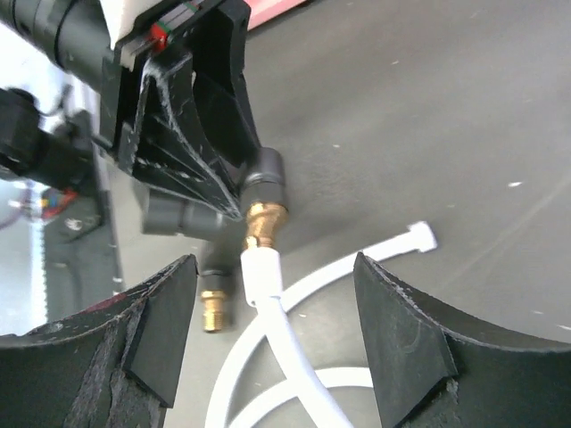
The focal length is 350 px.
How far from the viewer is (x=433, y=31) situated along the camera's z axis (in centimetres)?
35.3

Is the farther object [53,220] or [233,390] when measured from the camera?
[53,220]

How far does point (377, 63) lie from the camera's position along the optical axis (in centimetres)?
36.5

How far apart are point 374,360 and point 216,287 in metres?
0.26

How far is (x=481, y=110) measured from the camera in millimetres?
312

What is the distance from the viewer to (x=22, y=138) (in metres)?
0.37

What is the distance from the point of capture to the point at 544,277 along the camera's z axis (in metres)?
0.26

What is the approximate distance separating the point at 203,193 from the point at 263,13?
0.969 feet

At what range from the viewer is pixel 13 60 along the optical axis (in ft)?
2.07

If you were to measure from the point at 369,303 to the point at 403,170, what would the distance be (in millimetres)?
227

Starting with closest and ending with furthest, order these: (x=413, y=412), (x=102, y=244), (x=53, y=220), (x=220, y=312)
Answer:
(x=413, y=412) → (x=220, y=312) → (x=102, y=244) → (x=53, y=220)

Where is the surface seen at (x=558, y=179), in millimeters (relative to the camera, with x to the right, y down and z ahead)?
(217, -30, 274)

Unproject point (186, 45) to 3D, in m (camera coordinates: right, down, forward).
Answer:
(-0.050, -0.086, 0.174)

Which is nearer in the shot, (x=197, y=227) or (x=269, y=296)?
(x=269, y=296)

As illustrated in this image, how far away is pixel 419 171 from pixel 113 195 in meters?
0.37

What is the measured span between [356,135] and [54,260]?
0.41 meters

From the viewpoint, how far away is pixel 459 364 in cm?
6.7

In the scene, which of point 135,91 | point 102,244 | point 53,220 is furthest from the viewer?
point 53,220

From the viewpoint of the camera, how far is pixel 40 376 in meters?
0.06

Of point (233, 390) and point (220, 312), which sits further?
point (220, 312)

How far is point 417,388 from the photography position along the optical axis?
0.08 m

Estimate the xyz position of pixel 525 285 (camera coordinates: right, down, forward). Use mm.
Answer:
(182, 52, 262)

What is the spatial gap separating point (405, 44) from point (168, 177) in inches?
11.23
